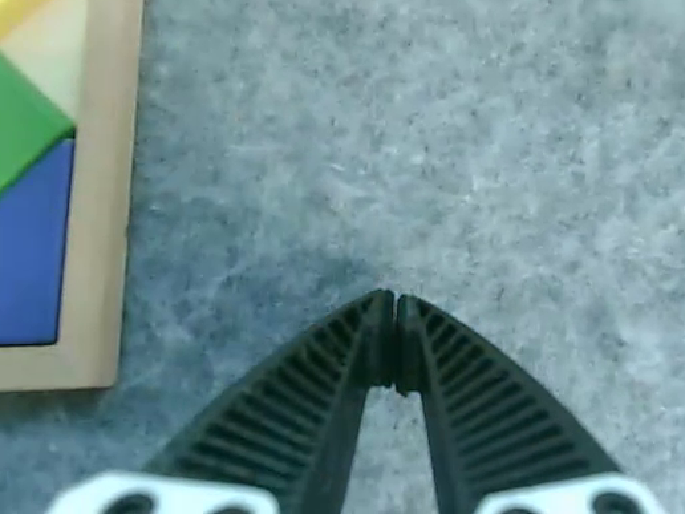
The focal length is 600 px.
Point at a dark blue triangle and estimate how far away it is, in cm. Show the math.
Location: (31, 211)
Endpoints: (18, 344), (33, 165)
Size in the image = √((33 - 18)² + (344 - 165)²) = 180 px
Physical size ≈ 4.1 cm
Distance from the camera = focal length · physical size / size in the image = 600 · 4.1 / 180 = 13.7 cm
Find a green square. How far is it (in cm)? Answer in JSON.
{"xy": [27, 122], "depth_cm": 14.4}
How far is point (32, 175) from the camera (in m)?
0.14
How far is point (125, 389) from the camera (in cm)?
13.9
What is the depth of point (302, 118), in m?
0.15
